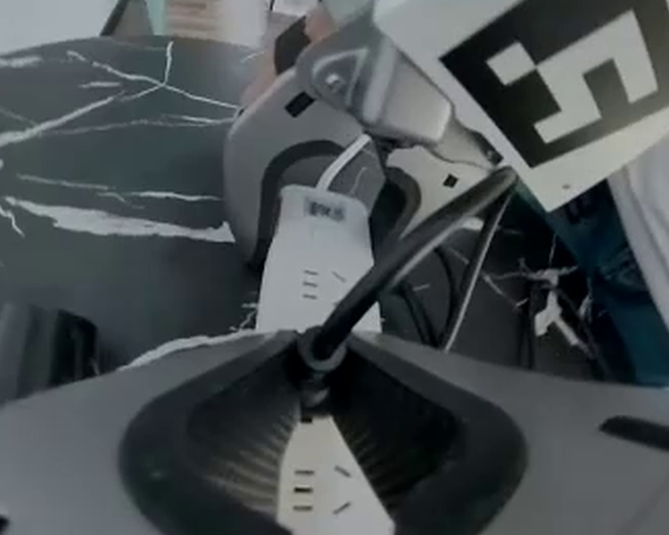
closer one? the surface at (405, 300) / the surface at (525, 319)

surface at (405, 300)

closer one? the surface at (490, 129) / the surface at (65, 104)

surface at (490, 129)

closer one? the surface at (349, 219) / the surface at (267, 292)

surface at (267, 292)

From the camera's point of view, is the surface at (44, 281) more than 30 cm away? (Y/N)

N.

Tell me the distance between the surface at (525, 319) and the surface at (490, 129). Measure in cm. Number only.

21

